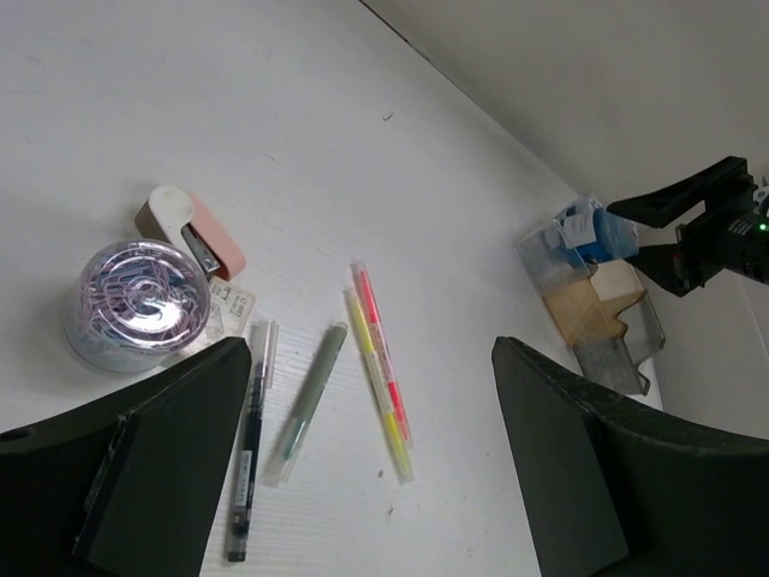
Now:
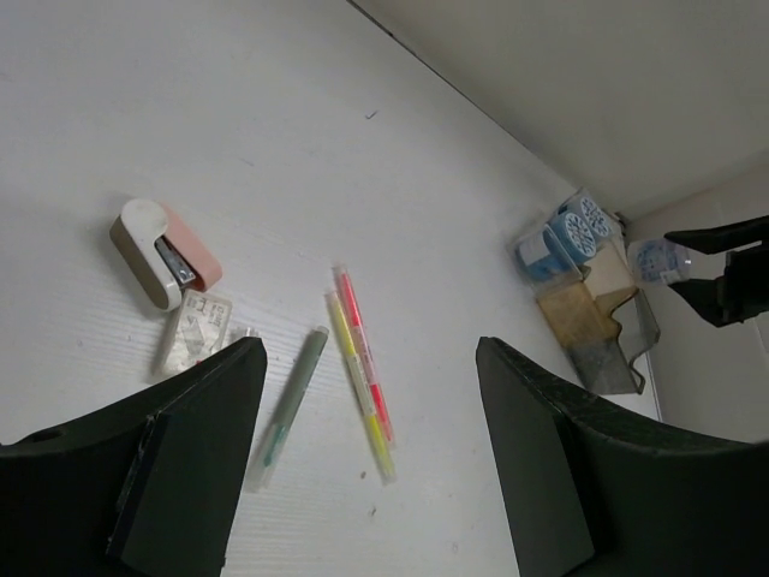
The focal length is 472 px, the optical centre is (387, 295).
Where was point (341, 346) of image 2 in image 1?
[360, 343]
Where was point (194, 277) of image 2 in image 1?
[218, 266]
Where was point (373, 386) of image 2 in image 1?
[390, 384]
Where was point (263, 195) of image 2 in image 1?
[284, 189]
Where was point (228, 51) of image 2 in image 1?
[251, 47]
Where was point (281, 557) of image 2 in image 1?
[300, 554]
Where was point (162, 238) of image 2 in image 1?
[188, 226]
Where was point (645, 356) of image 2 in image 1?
[651, 360]
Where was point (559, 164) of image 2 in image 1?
[565, 173]
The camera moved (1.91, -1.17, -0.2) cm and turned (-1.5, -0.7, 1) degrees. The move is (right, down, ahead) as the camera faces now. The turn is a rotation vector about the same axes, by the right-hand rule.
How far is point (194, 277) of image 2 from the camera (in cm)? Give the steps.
Same point in image 1: (218, 266)
Lens distortion: small
Corrected for the turn = (218, 266) rotated by (1.5, 0.7, -1) degrees = (224, 257)
Disparity in x = 224 − 194 = 30 px
Pixels from centre = 224 − 387 = -163 px
Depth = (focal length × move right − pixels from centre × move ahead) / disparity = (472 × 1.91 − (-163) × (-0.2)) / 30 = (901.52 − 32.6) / 30 = 868.92 / 30 = 29.0 cm
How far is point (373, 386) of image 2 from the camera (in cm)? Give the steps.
Same point in image 1: (390, 384)
Lens distortion: small
Corrected for the turn = (390, 384) rotated by (1.5, 0.7, -1) degrees = (397, 371)
Disparity in x = 397 − 373 = 24 px
Pixels from centre = 397 − 387 = 10 px
Depth = (focal length × move right − pixels from centre × move ahead) / disparity = (472 × 1.91 − 10 × (-0.2)) / 24 = (901.52 − (-2)) / 24 = 903.52 / 24 = 37.6 cm
